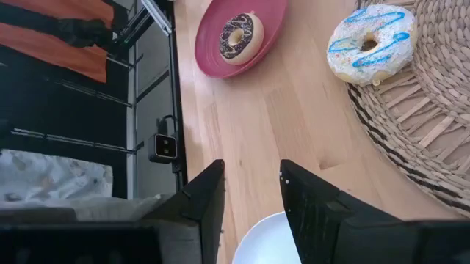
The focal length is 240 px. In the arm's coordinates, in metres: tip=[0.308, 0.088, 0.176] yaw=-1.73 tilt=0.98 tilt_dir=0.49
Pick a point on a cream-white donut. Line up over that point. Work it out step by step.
Cream-white donut: at (371, 44)
Where the gripper would land: (367, 197)
Offset right in the picture ≈ 0.039 m
Offset up in the picture ≈ 0.151 m
Picture right, in the arm's axes = (cos(yaw), sin(yaw)) = (cos(-1.73), sin(-1.73)) = (-0.159, -0.987)
Picture up, in the arm's axes = (-sin(yaw), cos(yaw)) = (0.987, -0.159)
Move = offset right * picture right + offset up * picture up = 0.039 * (-0.159, -0.987) + 0.151 * (0.987, -0.159) = (0.143, -0.063) m
Target = tip + move = (0.308, 0.088) + (0.143, -0.063) = (0.451, 0.025) m
Distance to move = sqrt(0.143^2 + (-0.063)^2) = 0.156 m
Lined up before the move (within 0.02 m)? 0.156 >= 0.02, so no
